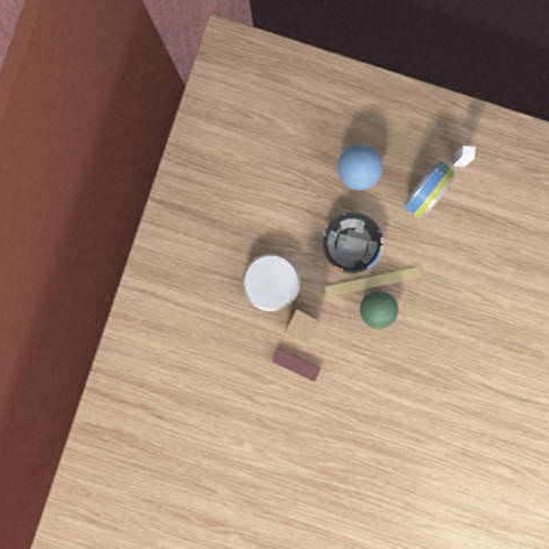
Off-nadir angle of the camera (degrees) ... 3
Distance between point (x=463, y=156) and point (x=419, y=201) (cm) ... 9.3
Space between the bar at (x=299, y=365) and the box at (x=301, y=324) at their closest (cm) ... 2.7
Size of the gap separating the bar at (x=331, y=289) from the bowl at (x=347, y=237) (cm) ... 2.1
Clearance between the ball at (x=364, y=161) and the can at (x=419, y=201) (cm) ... 5.0
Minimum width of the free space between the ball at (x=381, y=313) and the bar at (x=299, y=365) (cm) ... 9.5
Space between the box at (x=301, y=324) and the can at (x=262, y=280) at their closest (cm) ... 1.1
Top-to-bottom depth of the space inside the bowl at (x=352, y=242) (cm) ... 2.7
